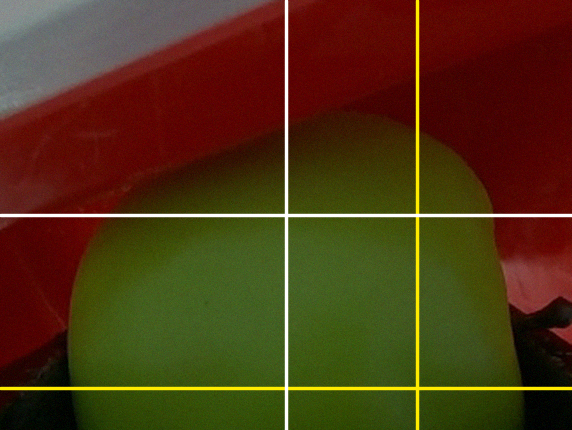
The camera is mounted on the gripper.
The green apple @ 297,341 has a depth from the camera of 0.091 meters.
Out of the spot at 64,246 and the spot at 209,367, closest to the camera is the spot at 209,367.
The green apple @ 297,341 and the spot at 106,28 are 0.099 meters apart.
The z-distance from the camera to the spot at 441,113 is 0.150 meters.
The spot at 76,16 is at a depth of 0.159 meters.
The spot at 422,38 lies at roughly 0.073 meters from the camera.
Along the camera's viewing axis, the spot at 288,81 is 0.078 meters out.
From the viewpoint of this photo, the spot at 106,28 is 0.159 meters away.
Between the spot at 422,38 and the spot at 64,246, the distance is 0.133 meters.
